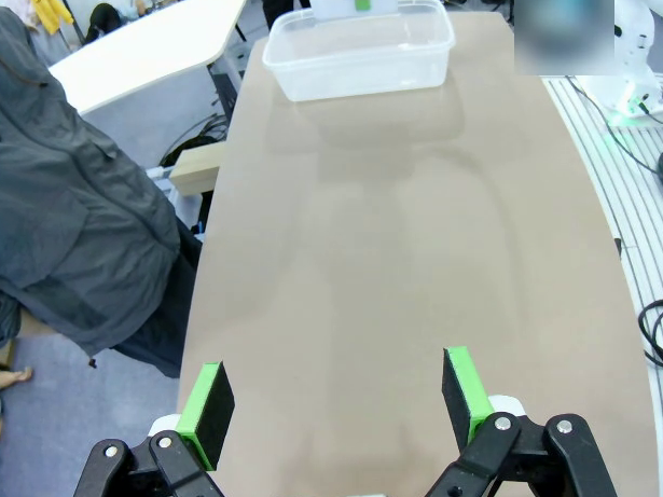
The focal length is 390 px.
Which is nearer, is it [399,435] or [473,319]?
[399,435]

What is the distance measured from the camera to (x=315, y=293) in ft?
1.637

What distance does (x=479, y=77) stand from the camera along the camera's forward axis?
2.118 feet

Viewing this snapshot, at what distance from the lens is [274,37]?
2.183ft

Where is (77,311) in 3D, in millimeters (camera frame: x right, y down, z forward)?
(-394, 95, 513)

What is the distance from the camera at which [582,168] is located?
1.665 feet

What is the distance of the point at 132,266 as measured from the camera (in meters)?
0.577

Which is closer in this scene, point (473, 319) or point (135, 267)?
point (473, 319)

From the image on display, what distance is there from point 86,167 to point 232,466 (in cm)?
47.1

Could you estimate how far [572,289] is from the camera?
42.7 centimetres

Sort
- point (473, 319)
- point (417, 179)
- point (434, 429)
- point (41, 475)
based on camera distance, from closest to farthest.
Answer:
point (434, 429) → point (473, 319) → point (417, 179) → point (41, 475)

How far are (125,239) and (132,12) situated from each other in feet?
12.259

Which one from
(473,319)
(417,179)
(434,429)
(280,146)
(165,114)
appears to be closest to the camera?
(434,429)

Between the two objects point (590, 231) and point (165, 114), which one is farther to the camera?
point (165, 114)

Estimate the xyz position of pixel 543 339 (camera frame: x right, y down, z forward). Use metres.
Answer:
(0.251, 0.106, 0.407)

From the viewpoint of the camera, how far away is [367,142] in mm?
611

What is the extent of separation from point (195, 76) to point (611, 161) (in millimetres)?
2782

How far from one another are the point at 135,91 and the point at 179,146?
125.1cm

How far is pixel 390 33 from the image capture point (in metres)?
0.721

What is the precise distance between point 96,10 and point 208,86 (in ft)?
6.199

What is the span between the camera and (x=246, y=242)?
0.563 meters

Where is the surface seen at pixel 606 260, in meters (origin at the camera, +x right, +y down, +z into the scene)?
(0.366, 0.014, 0.433)

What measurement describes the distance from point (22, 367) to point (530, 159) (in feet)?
8.222
